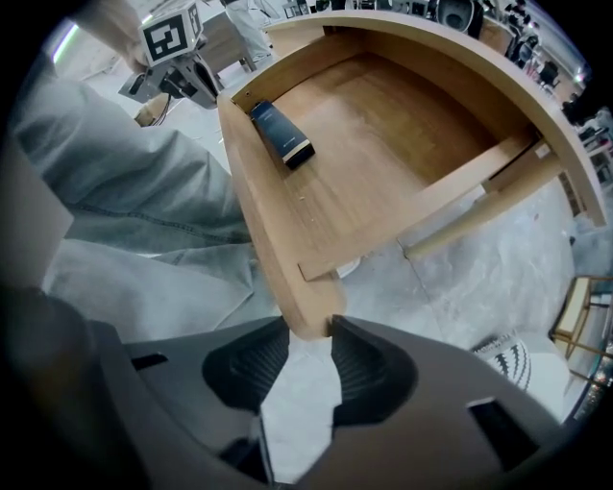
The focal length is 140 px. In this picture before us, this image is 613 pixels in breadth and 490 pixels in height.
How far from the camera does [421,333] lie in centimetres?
35.4

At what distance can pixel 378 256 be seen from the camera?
428 millimetres

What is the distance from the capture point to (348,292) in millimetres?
432

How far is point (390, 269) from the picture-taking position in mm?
412

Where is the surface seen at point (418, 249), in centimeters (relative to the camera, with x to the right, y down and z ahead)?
(30.2, 1.1, 33.7)

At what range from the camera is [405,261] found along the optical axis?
0.40 meters

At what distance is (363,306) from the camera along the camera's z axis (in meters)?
0.41

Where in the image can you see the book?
(281,133)

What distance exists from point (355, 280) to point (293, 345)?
1.019ft

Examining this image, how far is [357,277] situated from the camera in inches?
17.02

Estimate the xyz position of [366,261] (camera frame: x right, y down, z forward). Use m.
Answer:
(0.187, 0.052, 0.432)

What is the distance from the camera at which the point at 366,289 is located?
0.42m
